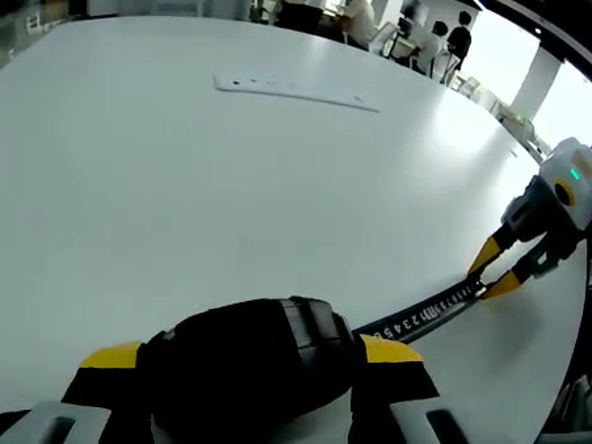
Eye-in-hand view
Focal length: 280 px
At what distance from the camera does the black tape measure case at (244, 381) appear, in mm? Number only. 68
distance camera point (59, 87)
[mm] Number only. 245
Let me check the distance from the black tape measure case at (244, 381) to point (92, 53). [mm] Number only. 547
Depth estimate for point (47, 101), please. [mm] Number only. 221
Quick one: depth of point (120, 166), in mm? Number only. 199
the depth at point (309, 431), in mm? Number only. 126
